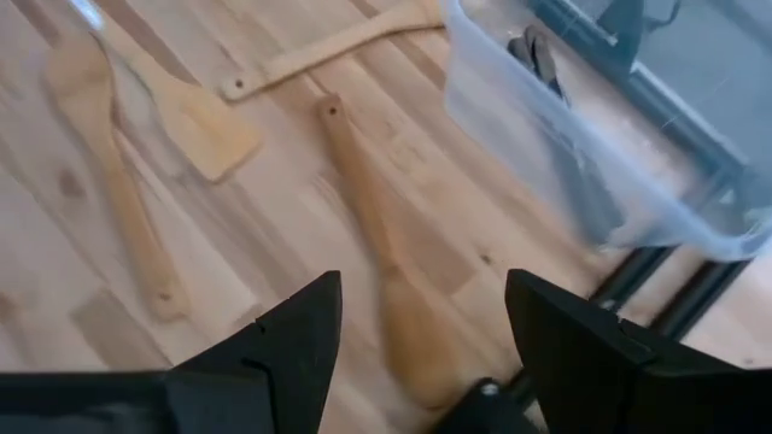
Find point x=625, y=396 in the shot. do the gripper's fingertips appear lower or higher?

Higher.

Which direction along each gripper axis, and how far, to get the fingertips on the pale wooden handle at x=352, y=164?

Left by 0.050 m / down by 0.029 m / forward by 0.273 m.

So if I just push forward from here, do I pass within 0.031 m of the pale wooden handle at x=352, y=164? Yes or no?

No.

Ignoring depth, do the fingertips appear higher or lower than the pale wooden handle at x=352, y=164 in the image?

Lower.

